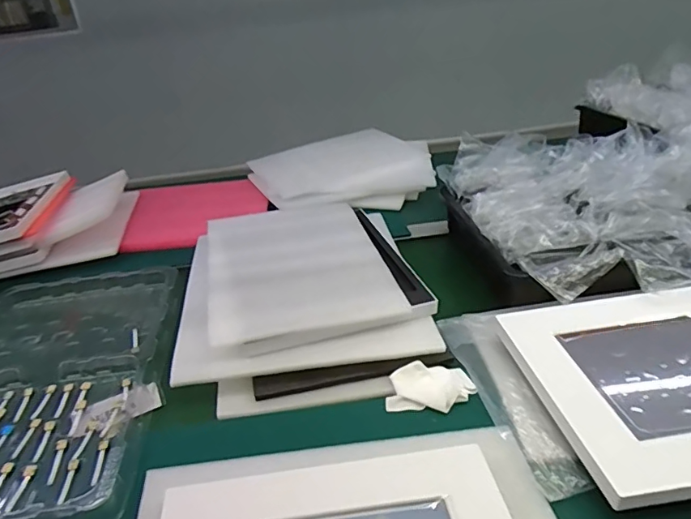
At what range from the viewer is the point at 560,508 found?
0.450 metres

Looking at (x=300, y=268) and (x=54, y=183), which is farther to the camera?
(x=54, y=183)

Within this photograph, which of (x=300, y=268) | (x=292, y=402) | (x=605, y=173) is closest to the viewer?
(x=292, y=402)

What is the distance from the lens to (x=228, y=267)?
27.98 inches

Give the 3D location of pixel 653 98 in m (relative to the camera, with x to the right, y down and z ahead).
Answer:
(0.632, -0.330, 1.104)

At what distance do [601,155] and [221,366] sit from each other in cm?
61.4

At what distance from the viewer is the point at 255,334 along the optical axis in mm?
587

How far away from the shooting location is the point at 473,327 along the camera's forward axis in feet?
2.158

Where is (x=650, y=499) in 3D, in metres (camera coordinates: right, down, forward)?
(0.254, 0.202, 0.431)

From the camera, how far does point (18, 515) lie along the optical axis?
438mm

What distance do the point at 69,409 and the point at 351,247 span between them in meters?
0.435

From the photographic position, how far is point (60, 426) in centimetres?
55.7

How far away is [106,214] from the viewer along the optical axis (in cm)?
86.5

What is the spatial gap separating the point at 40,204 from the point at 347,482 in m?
0.784

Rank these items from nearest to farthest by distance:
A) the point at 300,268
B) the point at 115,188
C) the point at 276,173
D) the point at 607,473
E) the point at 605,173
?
1. the point at 607,473
2. the point at 300,268
3. the point at 605,173
4. the point at 115,188
5. the point at 276,173

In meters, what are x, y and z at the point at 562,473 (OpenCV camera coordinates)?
(0.202, 0.200, 0.476)

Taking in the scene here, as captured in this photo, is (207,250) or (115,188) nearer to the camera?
(207,250)

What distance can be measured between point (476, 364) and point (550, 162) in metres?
0.431

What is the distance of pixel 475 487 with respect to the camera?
44.1cm

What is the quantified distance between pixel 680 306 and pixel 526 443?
0.889ft

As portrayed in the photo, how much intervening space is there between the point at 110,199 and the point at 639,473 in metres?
0.878

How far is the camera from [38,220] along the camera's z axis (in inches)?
32.81

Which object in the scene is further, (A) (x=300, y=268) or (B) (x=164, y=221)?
(B) (x=164, y=221)
